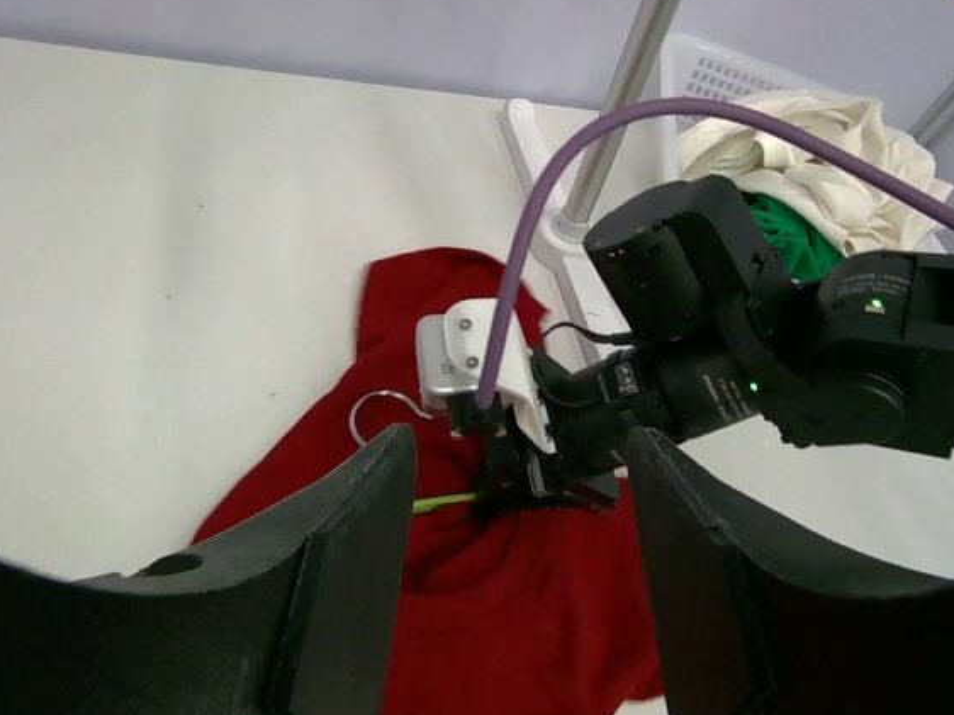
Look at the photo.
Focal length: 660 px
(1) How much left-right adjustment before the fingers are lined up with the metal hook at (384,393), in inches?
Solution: 4.0 left
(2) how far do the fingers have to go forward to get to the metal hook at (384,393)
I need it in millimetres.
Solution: 189
